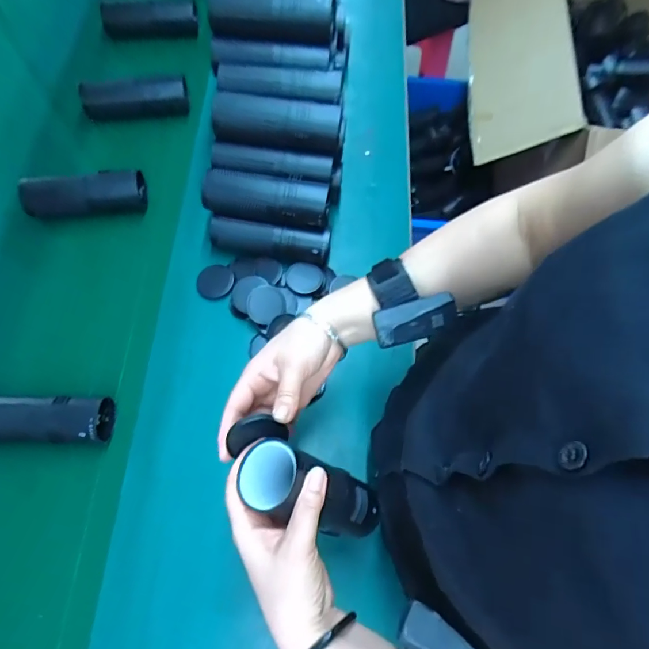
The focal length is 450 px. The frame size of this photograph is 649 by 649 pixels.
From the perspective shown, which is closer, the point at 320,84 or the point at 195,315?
the point at 320,84

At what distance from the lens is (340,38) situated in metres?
0.74

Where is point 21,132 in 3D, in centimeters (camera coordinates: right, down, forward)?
(-56.2, -35.5, 82.9)

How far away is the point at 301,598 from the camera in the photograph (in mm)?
305

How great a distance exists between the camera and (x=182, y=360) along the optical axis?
0.69m

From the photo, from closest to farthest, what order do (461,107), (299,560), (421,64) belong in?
(299,560) < (461,107) < (421,64)

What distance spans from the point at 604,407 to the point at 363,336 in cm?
26.1

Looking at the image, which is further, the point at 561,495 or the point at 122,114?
the point at 122,114

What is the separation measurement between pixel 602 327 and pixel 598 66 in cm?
127.9

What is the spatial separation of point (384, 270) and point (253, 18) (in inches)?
17.79

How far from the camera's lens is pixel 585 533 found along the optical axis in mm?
165

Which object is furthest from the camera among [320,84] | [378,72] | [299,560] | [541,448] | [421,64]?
[421,64]

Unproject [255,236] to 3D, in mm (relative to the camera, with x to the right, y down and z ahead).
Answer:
(-96, -122, 619)

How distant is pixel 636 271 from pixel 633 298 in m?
0.01

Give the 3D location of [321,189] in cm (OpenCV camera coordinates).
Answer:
(-0.3, -17.4, 57.6)

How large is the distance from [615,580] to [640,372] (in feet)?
0.24

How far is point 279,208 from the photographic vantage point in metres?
0.58

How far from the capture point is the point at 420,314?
36.7 centimetres

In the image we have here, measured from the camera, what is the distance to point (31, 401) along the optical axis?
52.5 centimetres

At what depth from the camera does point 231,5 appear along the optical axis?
1.999 ft

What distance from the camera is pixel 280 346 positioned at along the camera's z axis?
39.4 centimetres

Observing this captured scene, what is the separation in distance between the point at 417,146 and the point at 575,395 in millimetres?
1299
